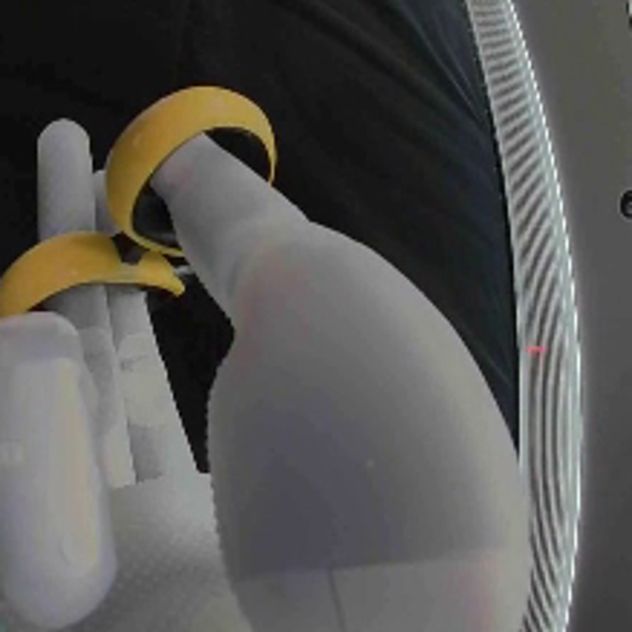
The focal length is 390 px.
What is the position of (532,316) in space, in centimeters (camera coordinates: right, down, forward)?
(80.9, 0.7, 137.9)

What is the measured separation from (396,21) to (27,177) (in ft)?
4.21

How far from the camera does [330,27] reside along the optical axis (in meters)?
1.04

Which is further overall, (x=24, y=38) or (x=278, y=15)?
(x=278, y=15)

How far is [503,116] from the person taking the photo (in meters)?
1.50

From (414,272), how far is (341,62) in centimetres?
51.7

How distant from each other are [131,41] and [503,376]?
1408 mm

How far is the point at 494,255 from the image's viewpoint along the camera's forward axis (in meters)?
1.42

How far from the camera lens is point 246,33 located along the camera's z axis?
33.18 inches

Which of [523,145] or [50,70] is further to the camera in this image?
[523,145]

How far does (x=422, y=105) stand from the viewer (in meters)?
1.27

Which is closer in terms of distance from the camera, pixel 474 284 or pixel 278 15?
pixel 278 15

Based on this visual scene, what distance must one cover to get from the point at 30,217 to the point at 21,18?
35.1 cm

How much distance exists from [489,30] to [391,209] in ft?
3.60

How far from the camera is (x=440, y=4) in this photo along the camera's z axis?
1.52 meters

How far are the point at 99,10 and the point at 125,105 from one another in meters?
0.20

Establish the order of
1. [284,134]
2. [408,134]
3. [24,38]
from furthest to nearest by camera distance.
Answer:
[408,134]
[284,134]
[24,38]

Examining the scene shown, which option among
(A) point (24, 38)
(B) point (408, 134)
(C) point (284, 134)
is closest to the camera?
(A) point (24, 38)

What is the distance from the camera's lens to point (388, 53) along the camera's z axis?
119.4 cm

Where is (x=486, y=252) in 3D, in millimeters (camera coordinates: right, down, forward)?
(625, -174, 1382)

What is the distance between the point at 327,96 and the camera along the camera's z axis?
98.2 cm

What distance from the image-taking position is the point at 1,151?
484mm

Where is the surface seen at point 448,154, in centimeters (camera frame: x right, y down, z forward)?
(48.2, -43.9, 131.9)
